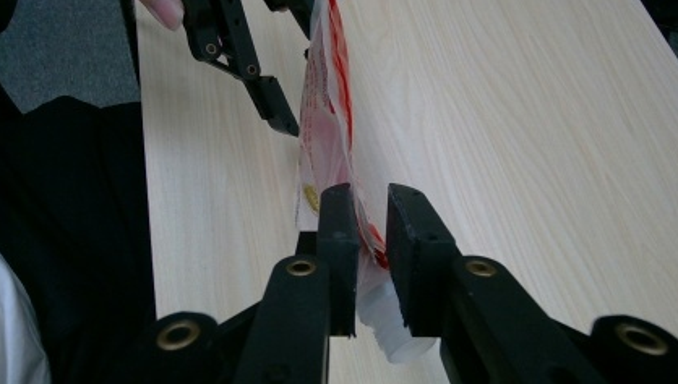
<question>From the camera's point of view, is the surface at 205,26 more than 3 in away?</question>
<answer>Yes</answer>
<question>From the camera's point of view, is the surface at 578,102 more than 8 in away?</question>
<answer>Yes</answer>
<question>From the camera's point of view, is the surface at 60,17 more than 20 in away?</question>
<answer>Yes</answer>
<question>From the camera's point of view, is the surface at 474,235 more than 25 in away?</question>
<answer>No</answer>
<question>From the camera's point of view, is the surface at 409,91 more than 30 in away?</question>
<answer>No</answer>
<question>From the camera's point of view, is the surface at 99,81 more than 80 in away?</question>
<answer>No</answer>
